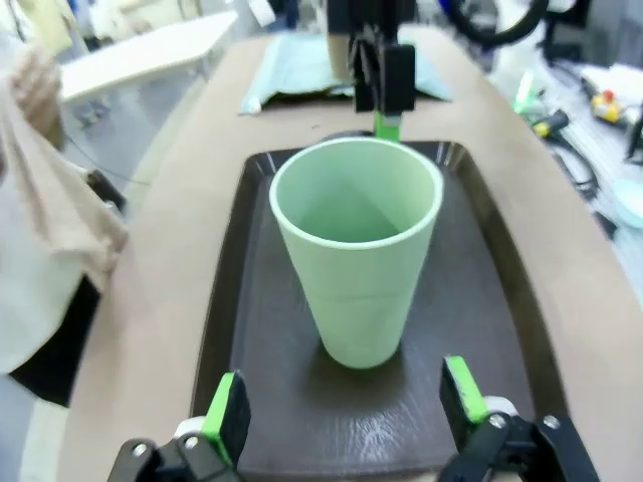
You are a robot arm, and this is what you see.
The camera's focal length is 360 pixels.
Operator: Please tell me the depth of the surface at 390,147 as seen from the camera. No need to be exact.
Robot: Depth: 207 mm.
Operator: Please tell me the depth of the surface at 527,303 as seen from the camera. No need to be exact.
Robot: Depth: 284 mm.
Operator: Please tell me the depth of the surface at 628,188 as seen from the camera. No need to be exact.
Robot: Depth: 534 mm.
Operator: Please tell me the depth of the surface at 260,159 as seen from the camera. No need to be exact.
Robot: Depth: 462 mm.
Operator: Please tell me the depth of the surface at 244,247 as seen from the camera. No need to be exact.
Robot: Depth: 379 mm.
Operator: Please tell me the depth of the surface at 609,224 as seen from the camera. No need to be exact.
Robot: Depth: 525 mm.
Operator: Depth reading at the surface at 545,187? No need to be exact.
Robot: The depth is 416 mm.
Operator: The surface at 527,303 is how far from the surface at 244,247? No need to be exact.
Robot: Estimated: 283 mm.
